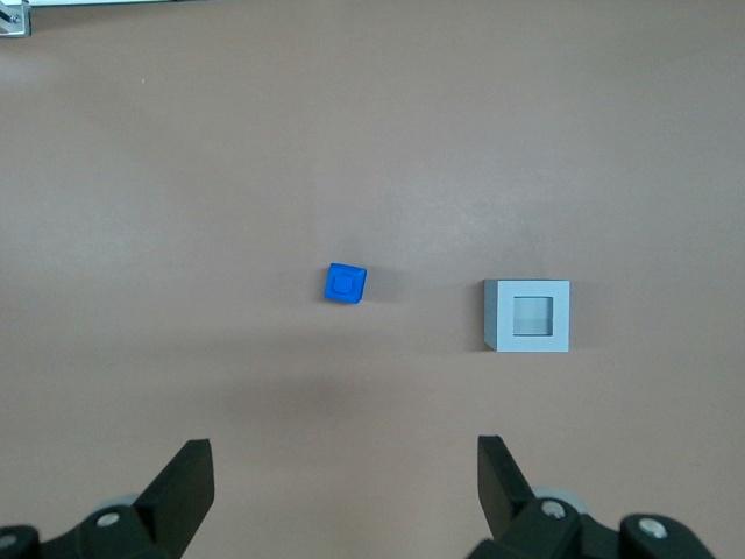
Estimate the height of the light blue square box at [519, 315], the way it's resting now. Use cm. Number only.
8.0
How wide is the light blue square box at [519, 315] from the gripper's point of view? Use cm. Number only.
10.7
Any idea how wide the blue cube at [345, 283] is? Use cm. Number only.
4.6
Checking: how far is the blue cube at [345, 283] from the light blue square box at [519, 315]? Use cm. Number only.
22.8
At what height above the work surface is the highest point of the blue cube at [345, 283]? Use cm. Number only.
7.9
